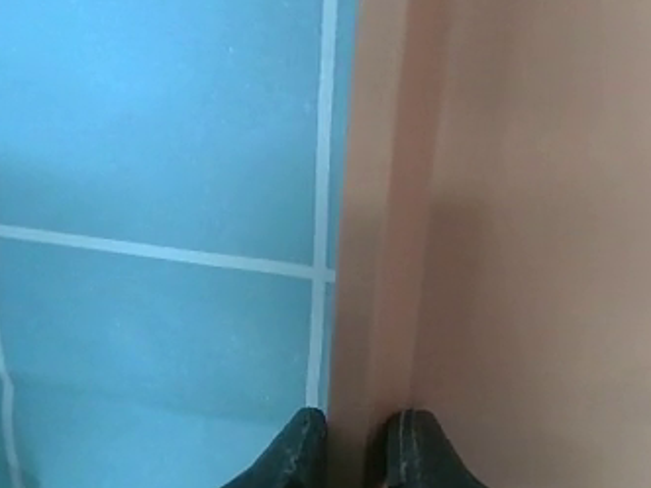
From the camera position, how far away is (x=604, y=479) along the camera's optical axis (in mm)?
154

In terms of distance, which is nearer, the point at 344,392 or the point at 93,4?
the point at 344,392

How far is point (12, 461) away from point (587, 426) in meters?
0.150

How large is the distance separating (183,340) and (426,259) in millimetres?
64

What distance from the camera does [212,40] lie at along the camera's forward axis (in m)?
0.164

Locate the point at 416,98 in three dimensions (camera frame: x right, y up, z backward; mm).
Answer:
(17, 26, -142)

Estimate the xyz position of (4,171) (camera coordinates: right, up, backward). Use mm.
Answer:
(-73, 16, -186)

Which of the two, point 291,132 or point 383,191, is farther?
point 291,132

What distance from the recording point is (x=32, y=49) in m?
0.177

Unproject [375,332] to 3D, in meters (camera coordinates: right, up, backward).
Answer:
(0.009, -0.016, -0.142)

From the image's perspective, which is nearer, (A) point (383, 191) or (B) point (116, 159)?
(A) point (383, 191)

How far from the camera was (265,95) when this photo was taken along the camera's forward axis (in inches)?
6.42

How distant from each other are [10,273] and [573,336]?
0.132 metres

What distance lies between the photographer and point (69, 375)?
0.642 ft

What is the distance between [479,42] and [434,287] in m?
0.047

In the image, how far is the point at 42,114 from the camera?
18.0 cm

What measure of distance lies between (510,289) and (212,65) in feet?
0.248

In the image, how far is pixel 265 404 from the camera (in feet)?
0.592

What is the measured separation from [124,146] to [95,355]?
0.172 feet

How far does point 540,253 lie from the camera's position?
0.482 feet

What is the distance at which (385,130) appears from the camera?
0.141 m
